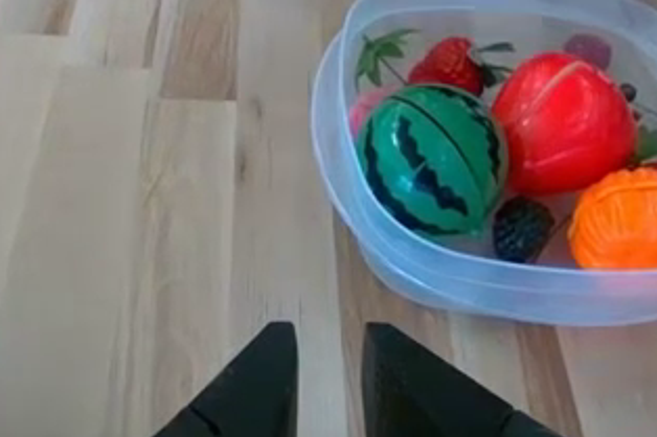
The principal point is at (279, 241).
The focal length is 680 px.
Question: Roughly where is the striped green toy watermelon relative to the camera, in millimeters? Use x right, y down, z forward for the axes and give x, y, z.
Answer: (53, -28, 234)

